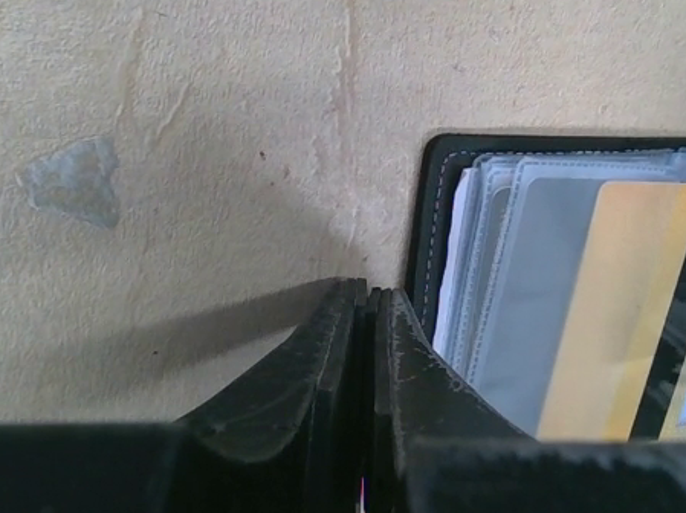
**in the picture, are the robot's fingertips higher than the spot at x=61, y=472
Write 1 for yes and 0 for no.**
1

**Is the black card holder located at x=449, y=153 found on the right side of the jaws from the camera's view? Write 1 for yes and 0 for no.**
1

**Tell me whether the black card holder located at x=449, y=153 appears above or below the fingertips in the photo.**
above

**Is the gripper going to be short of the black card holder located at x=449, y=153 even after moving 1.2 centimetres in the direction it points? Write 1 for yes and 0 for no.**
1

